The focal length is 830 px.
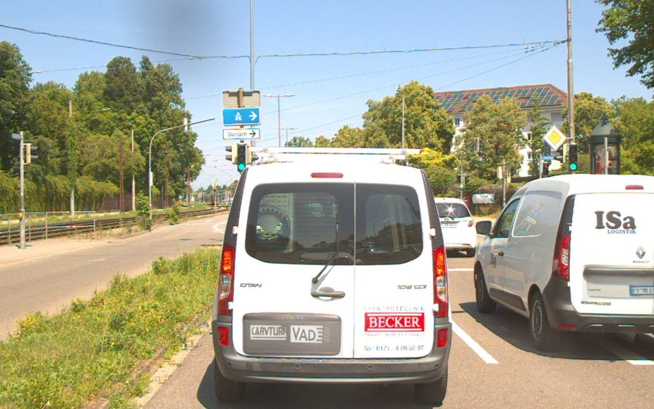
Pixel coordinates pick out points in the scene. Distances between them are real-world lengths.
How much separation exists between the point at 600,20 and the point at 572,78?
122 inches

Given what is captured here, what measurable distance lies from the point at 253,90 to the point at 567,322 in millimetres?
21549

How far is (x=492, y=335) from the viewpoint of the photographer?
946 centimetres

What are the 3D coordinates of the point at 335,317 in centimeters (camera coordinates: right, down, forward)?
(6, 72, 555)

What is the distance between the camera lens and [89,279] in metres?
16.1

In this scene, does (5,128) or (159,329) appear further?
(5,128)

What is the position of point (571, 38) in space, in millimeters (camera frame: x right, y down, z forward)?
(12022, -7770, 40479)

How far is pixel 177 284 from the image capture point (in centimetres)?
1153

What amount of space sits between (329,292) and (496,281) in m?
5.51

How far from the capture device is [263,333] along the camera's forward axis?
5612mm

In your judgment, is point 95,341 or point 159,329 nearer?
point 95,341

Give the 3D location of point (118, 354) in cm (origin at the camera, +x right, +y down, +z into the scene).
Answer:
(-173, 118, 686)

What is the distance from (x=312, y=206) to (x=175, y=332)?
7.49ft

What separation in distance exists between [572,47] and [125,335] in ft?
121

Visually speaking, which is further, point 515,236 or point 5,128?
point 5,128

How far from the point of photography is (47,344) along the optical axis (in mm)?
7423

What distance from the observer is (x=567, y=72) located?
4046 centimetres

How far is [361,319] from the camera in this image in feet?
18.4

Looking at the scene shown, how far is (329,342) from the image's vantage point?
18.4 feet

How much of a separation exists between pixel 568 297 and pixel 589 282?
0.25 meters

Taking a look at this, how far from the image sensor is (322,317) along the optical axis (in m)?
5.50

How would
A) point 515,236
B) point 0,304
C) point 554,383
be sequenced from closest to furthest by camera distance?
point 554,383
point 515,236
point 0,304

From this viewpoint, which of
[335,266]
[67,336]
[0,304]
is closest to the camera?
[335,266]
